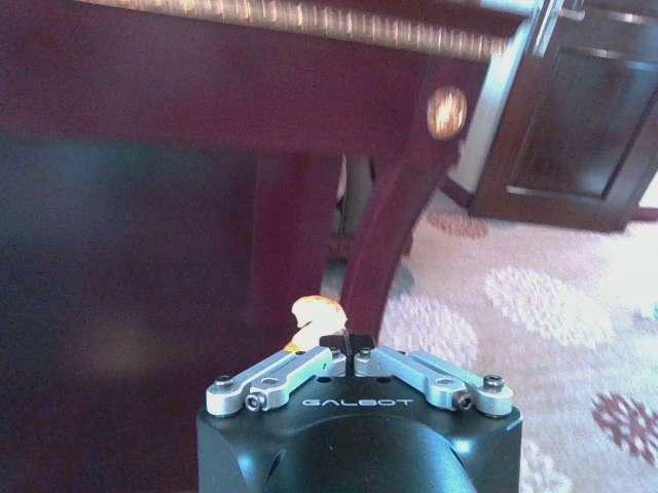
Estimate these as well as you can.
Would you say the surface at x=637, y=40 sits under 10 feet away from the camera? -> Yep.
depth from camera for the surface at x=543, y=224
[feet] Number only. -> 6.4
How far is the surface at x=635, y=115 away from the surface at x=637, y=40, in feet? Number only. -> 1.0
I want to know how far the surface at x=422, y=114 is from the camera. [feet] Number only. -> 1.4
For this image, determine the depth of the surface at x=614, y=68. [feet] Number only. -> 5.2
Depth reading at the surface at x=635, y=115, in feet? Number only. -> 5.6
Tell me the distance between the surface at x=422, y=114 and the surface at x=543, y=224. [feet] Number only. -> 6.0
